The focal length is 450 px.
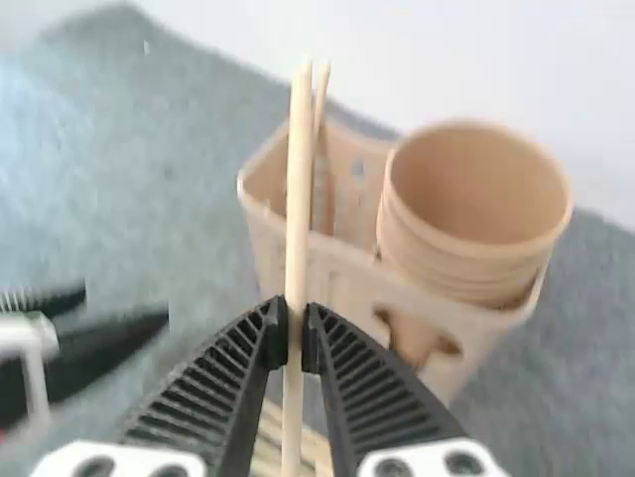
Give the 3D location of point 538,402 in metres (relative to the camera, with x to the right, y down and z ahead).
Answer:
(0.157, 0.116, 0.316)

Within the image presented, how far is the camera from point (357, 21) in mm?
444

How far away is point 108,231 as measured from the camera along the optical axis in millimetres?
434

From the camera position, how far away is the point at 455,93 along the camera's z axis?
42.9 cm

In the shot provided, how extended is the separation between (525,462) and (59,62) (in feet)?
2.317

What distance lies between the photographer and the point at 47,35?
68.1 centimetres

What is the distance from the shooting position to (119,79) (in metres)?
0.587

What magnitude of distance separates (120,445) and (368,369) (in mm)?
52

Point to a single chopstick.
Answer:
(297, 179)

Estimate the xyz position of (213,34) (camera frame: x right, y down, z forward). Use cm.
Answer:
(-13.3, -26.8, 60.1)

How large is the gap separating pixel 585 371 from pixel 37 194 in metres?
0.524

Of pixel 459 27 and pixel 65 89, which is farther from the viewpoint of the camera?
pixel 65 89

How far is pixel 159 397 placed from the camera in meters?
0.090

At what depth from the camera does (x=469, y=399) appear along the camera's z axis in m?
0.318

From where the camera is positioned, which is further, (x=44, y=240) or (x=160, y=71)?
(x=160, y=71)

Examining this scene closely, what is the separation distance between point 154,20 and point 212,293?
0.490 meters

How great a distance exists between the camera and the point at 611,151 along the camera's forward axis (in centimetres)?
38.1

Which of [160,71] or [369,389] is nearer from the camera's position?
[369,389]
